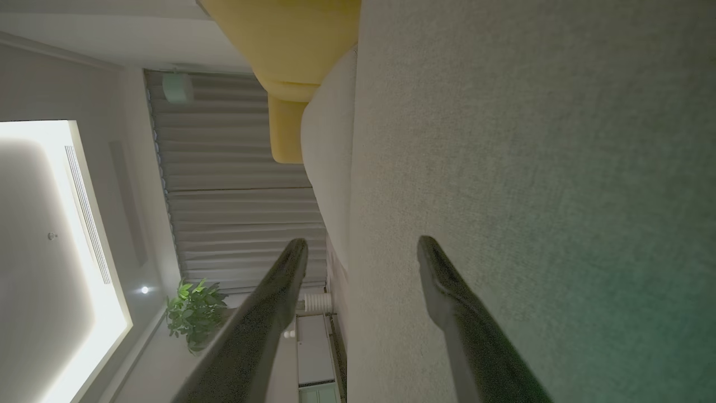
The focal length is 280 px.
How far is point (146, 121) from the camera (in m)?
3.07
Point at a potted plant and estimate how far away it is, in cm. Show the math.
Location: (193, 313)
Edges: (175, 336), (217, 283)
Apparent size = √((217 − 175)² + (336 − 283)²) = 68 px
Actual size ≈ 78.3 cm
Depth = focal length × actual size / apparent size = 280 × 78.3 / 68 = 322.4 cm
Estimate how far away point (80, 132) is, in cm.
239.1
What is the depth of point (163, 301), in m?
3.79
